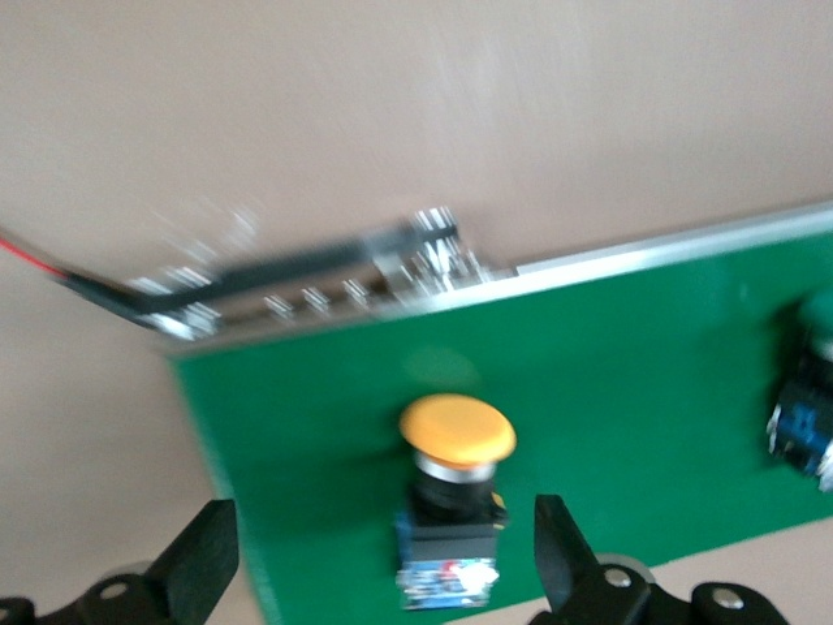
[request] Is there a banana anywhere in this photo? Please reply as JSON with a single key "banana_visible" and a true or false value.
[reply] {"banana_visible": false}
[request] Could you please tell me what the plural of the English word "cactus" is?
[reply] The plural of "cactus" is "cacti", although "cactuses" is also accepted.
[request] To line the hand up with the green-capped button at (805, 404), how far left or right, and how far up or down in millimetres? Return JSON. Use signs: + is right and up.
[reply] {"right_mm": 174, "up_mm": 21}
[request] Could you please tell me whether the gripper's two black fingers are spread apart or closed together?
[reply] The two black gripper fingers are spread apart.
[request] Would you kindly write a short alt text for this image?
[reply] A slightly blurred wrist-camera view of push buttons on a coloured panel, with dark gripper fingers at the bottom edge.
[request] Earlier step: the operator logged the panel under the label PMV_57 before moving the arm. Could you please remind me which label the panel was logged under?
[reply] The panel was logged under the label PMV_57.
